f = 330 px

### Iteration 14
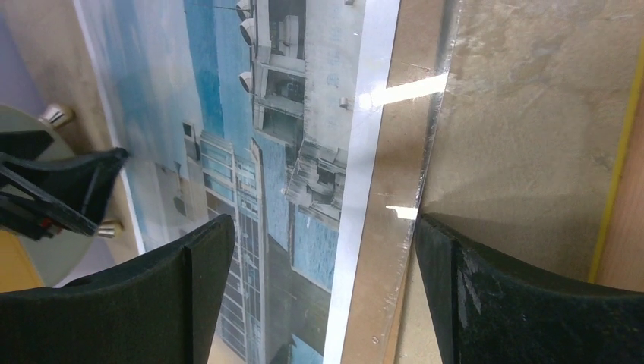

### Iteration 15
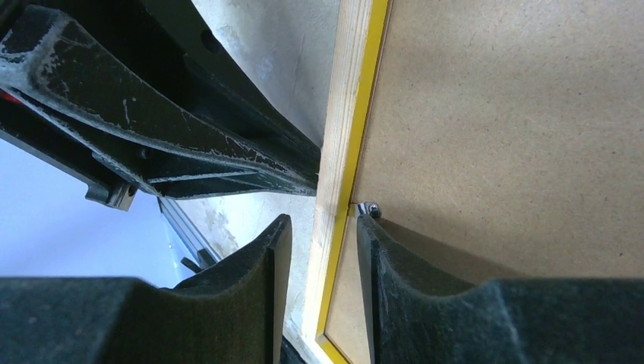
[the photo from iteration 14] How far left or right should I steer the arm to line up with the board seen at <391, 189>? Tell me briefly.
Estimate: 31 mm to the right.
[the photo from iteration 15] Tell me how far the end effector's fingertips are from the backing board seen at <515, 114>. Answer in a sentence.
That's about 87 mm.
